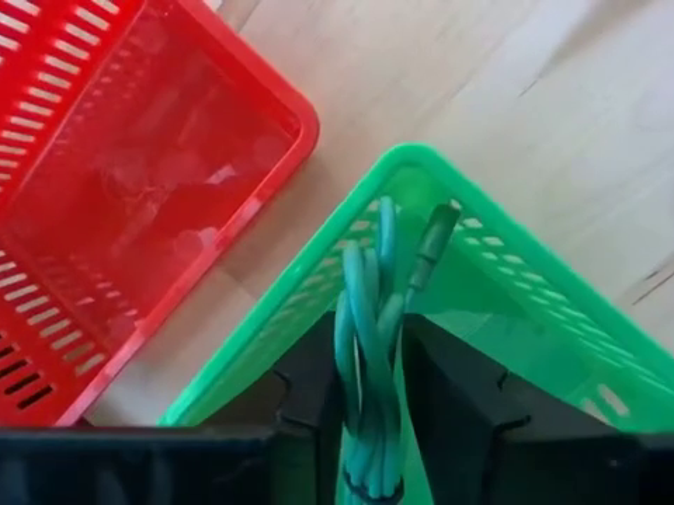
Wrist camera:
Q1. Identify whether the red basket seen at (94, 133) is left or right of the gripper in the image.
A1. Left

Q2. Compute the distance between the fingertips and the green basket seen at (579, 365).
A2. Approximately 10.3 cm

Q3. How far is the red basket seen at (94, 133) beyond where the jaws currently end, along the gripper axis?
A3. Approximately 9.8 cm

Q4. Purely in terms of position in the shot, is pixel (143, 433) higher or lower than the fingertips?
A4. Lower

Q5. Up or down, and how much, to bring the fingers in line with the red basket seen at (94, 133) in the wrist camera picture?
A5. Up by 3.9 cm

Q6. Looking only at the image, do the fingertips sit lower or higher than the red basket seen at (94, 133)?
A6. Lower

